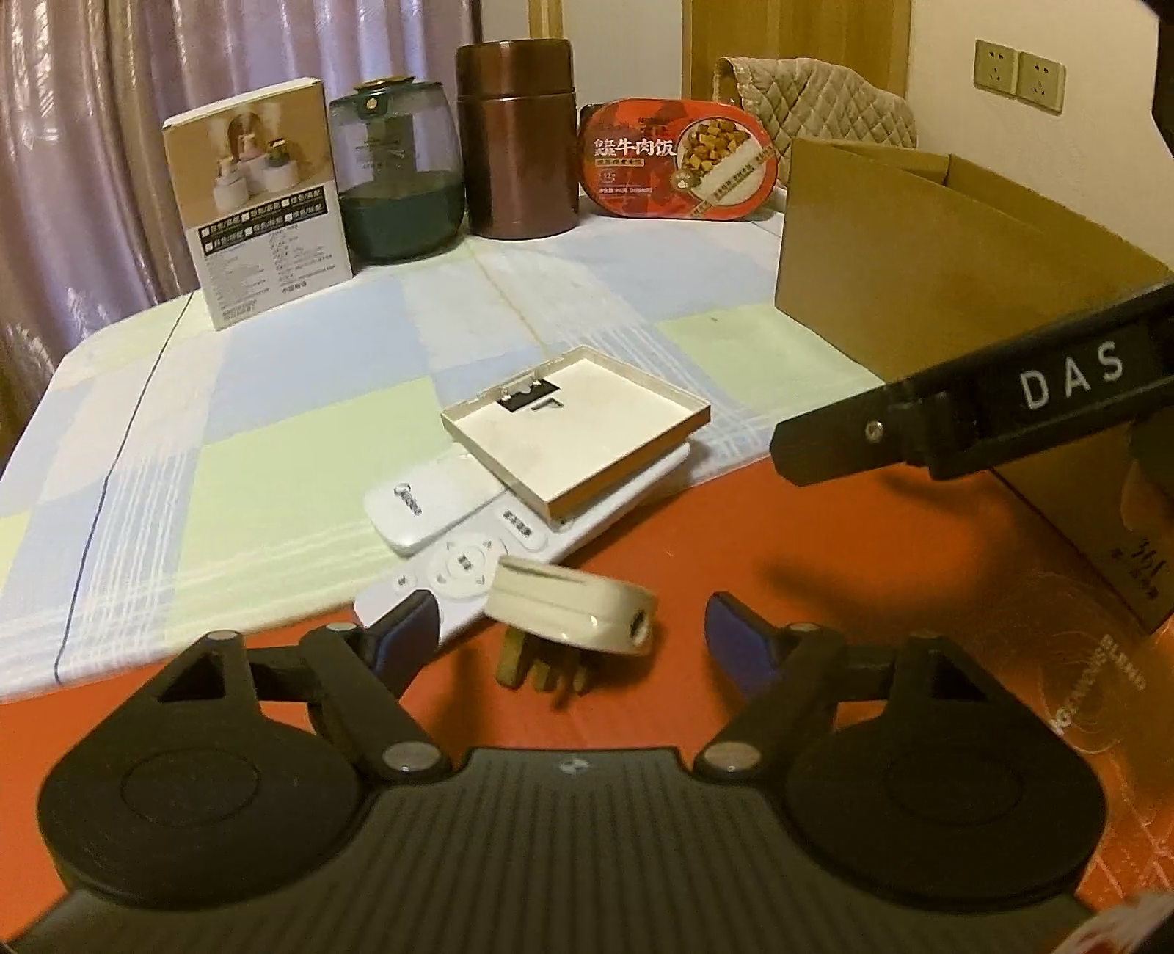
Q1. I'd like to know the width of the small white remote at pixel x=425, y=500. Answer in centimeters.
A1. 5.1

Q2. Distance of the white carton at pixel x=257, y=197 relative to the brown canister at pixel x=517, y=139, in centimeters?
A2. 22.8

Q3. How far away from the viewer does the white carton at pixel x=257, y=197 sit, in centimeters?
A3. 33.6

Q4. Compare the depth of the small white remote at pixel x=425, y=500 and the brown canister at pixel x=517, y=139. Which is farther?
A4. brown canister

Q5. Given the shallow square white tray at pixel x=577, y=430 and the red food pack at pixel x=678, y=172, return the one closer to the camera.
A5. shallow square white tray

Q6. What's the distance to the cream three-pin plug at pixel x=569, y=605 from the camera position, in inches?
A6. 5.8

